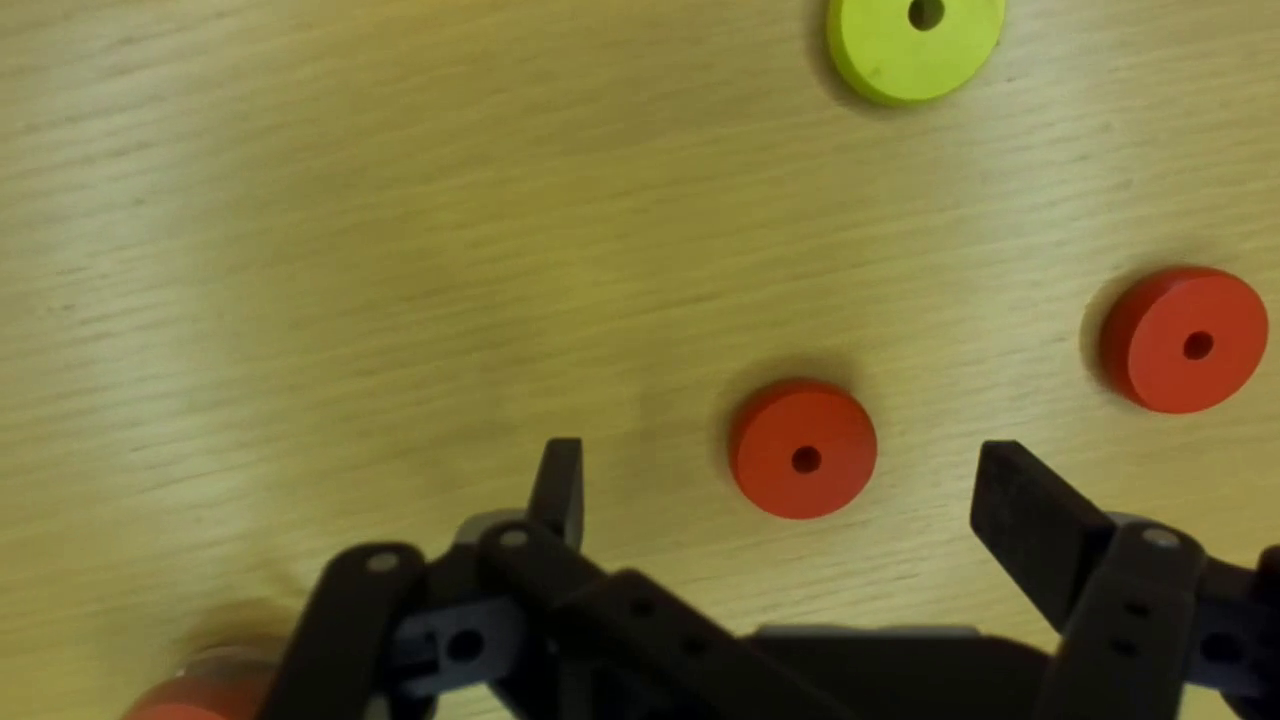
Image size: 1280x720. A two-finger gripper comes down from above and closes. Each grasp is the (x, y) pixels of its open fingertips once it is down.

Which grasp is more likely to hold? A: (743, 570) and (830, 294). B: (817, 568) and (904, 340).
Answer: A

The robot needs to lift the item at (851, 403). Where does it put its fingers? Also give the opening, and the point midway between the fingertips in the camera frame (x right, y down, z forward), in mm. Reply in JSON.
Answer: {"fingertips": [[700, 500], [898, 384]], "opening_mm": 59, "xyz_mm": [39, 21, 191]}

